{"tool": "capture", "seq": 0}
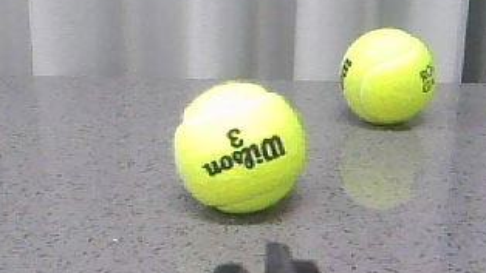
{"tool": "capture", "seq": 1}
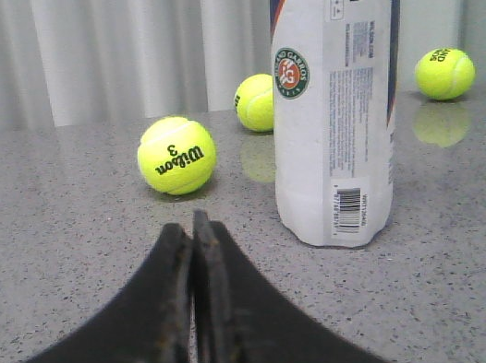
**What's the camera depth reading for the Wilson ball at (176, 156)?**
36.7 centimeters

